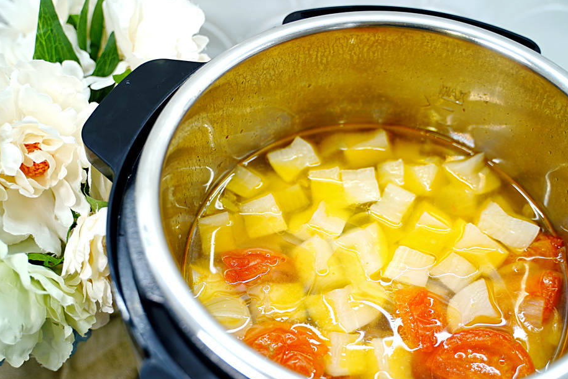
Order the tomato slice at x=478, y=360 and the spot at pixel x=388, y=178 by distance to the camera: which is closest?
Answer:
The tomato slice at x=478, y=360.
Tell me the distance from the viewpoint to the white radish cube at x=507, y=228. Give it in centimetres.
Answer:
40 centimetres.
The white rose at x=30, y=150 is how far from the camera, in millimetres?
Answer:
382 millimetres.
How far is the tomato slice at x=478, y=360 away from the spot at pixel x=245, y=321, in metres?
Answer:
0.11 metres.
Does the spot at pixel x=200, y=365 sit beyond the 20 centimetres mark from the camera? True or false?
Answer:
True.
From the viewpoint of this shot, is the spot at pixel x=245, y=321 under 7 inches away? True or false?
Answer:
False.
